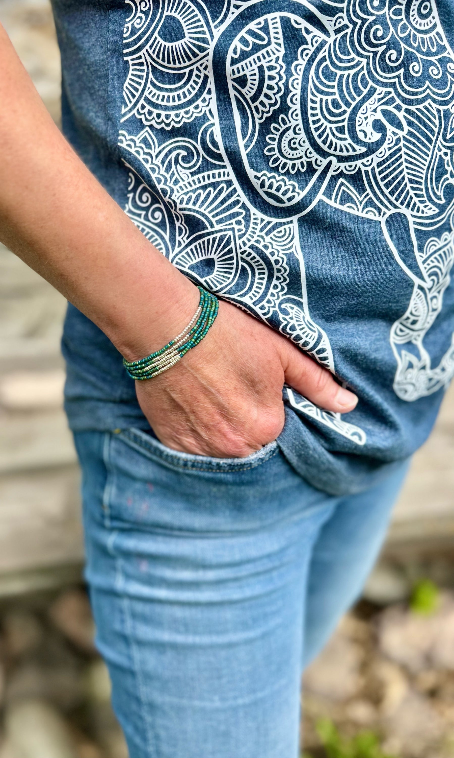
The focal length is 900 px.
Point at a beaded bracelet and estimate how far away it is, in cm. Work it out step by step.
Location: (178, 341)
Opposite edges: (135, 379), (218, 303)
Span in pixels = sqrt((218 - 135)^2 + (379 - 303)^2) = 113 px
Physical span ≈ 6.0 cm
Depth = focal length * physical span / span in pixels = 900 * 6.0 / 113 = 47.8 cm
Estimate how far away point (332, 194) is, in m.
0.482
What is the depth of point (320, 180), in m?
0.479
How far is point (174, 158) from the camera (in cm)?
47.9
